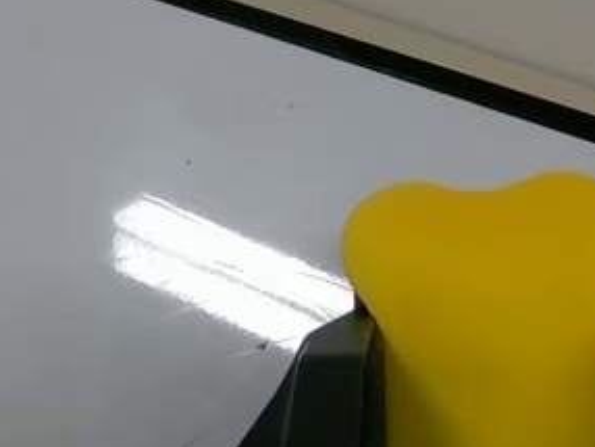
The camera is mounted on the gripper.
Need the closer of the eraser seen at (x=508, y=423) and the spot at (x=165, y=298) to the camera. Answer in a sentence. The closer one is the eraser seen at (x=508, y=423).
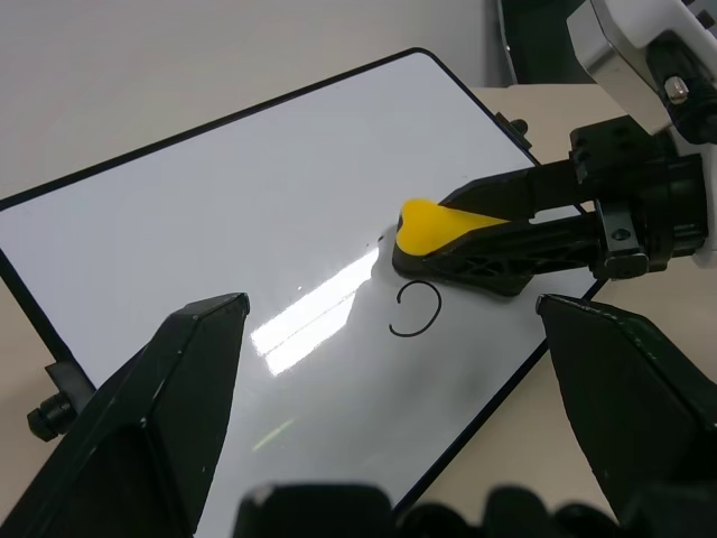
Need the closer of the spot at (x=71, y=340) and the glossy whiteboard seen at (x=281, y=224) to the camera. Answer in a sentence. The closer one is the spot at (x=71, y=340).
